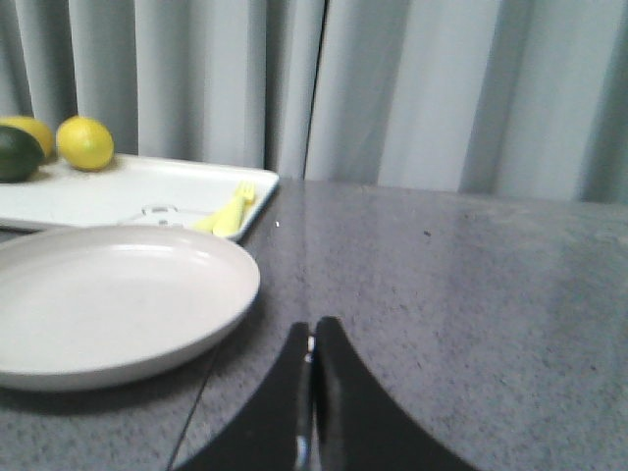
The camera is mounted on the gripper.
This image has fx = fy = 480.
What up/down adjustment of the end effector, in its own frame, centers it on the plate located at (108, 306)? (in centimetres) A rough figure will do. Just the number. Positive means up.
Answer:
-10
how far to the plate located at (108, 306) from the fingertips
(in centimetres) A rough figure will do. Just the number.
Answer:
26
